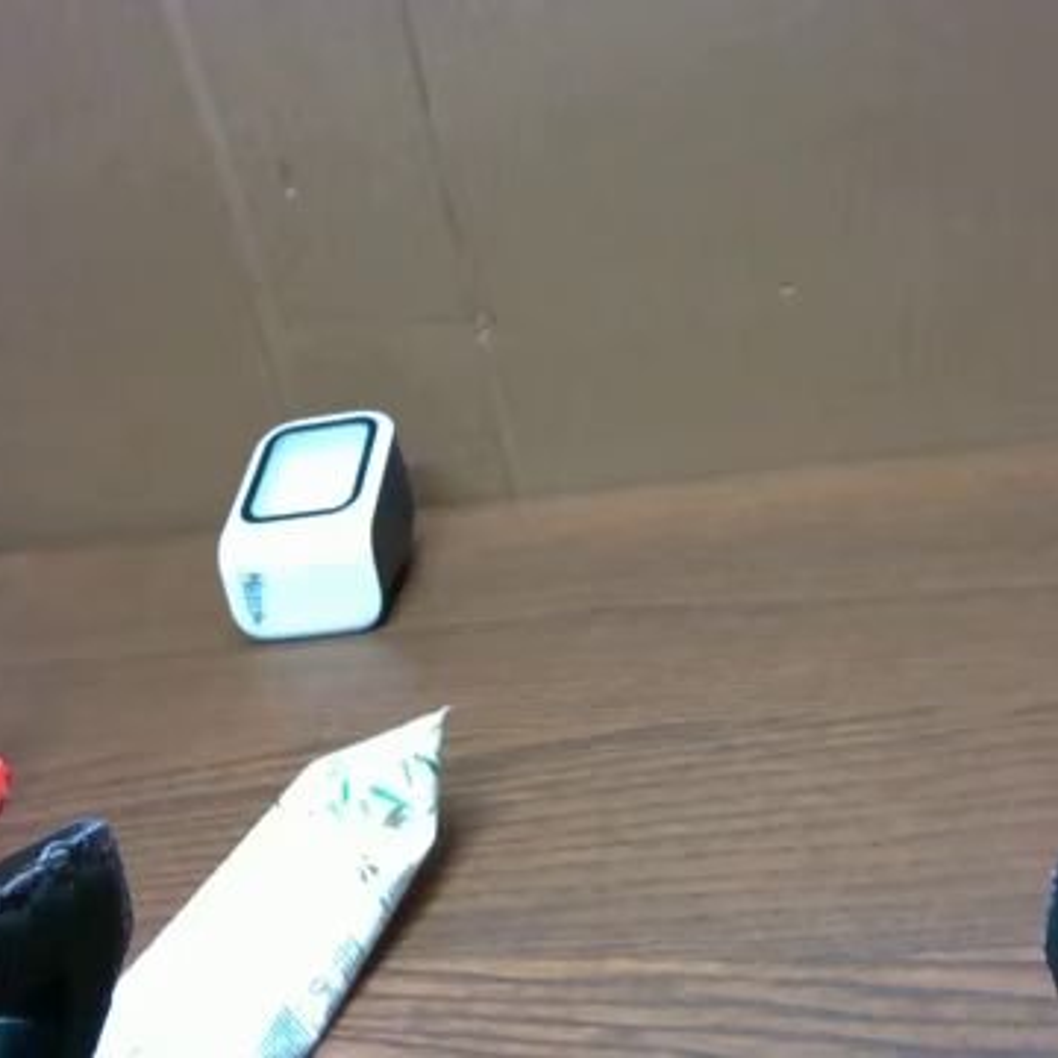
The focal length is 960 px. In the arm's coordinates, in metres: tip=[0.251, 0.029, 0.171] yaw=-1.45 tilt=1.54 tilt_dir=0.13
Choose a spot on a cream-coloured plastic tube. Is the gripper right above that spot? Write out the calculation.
Cream-coloured plastic tube: at (233, 988)
Spot straight below the gripper: below the picture
Offset right in the picture ≈ -0.133 m
Offset up in the picture ≈ 0.120 m
Picture right, in the arm's axes = (cos(yaw), sin(yaw)) = (cos(-1.45), sin(-1.45)) = (0.121, -0.993)
Picture up, in the arm's axes = (-sin(yaw), cos(yaw)) = (0.993, 0.121)
Move = offset right · picture right + offset up · picture up = -0.133 · (0.121, -0.993) + 0.120 · (0.993, 0.121) = (0.103, 0.147) m
Goal = tip + move = (0.251, 0.029) + (0.103, 0.147) = (0.354, 0.176) m
Distance to move = √(0.103² + 0.147²) = 0.179 m
Lined up (within 0.02 m)? 0.179 ≥ 0.02, so no
